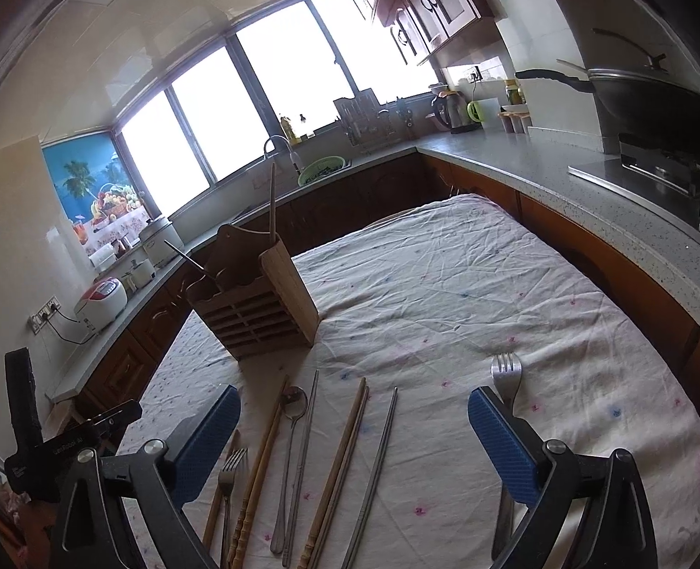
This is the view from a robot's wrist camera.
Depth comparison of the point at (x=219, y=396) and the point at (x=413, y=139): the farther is the point at (x=413, y=139).
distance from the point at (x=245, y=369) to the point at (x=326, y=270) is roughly 0.247 m
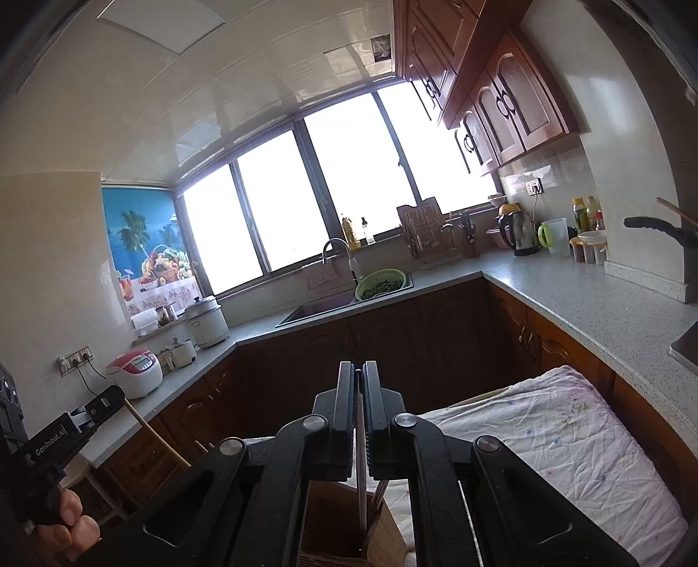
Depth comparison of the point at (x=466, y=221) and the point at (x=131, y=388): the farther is the point at (x=466, y=221).
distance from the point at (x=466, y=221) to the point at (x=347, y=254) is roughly 0.809 m
